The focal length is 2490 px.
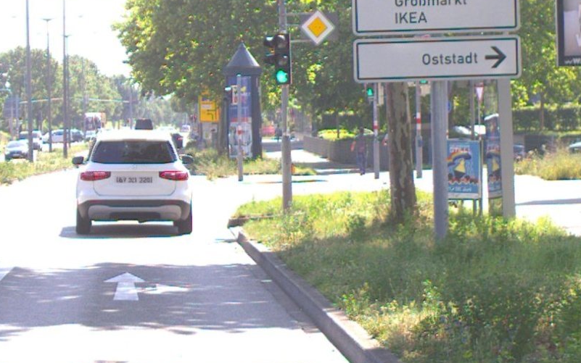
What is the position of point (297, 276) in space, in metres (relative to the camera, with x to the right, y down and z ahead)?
(0.07, 1.00, 26.41)

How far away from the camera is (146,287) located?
2552 cm

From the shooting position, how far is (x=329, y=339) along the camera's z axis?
19068mm

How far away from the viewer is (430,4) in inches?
1159

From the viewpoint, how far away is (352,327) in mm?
19002

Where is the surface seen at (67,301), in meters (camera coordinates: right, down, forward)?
(-2.07, 1.12, 23.08)

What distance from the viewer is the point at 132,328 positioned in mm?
19724

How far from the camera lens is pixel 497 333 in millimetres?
15443

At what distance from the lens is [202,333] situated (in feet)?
63.9

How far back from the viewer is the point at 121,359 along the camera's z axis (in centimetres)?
1695

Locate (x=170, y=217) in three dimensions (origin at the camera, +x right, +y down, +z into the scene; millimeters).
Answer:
(-1840, 547, 38150)

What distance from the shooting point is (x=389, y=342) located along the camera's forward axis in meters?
17.1
